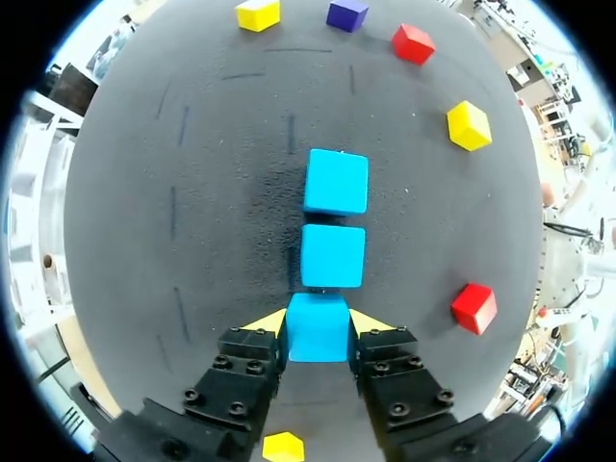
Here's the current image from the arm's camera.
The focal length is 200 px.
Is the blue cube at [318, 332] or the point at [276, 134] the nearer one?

The blue cube at [318, 332].

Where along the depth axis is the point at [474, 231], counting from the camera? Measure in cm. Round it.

14 cm.

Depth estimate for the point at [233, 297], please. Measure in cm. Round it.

12 cm.

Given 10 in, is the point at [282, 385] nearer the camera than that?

Yes.

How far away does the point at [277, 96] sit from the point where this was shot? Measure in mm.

121 mm.

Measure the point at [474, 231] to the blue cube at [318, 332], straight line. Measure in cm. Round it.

16 cm.

